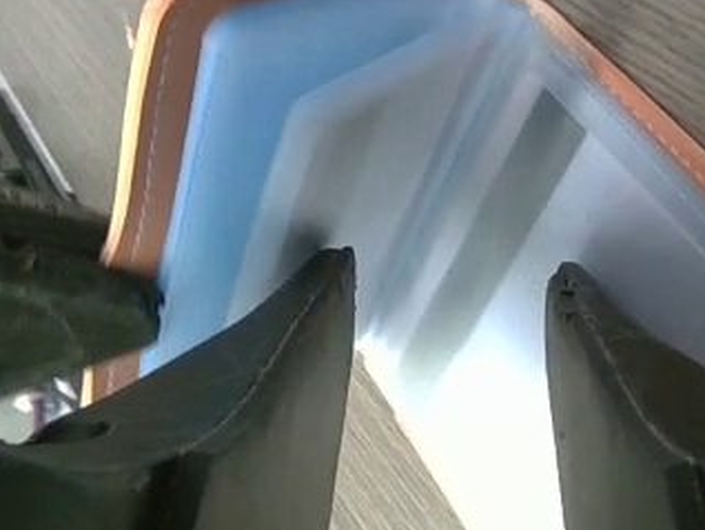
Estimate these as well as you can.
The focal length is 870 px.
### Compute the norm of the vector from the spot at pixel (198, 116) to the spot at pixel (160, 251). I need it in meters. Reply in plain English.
The spot at pixel (198, 116) and the spot at pixel (160, 251) are 0.028 meters apart.

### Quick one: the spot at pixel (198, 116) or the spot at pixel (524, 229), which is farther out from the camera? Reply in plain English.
Out of the spot at pixel (524, 229) and the spot at pixel (198, 116), the one further from the camera is the spot at pixel (524, 229).

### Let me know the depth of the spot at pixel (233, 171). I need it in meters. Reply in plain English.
In this image, the depth of the spot at pixel (233, 171) is roughly 0.131 meters.

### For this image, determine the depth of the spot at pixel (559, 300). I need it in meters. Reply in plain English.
From the lens, the spot at pixel (559, 300) is about 0.122 meters away.

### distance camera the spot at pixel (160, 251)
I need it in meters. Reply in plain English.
From the lens, the spot at pixel (160, 251) is about 0.142 meters away.

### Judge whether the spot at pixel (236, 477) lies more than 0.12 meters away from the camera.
no

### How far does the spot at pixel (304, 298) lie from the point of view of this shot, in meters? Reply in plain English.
The spot at pixel (304, 298) is at a depth of 0.122 meters.

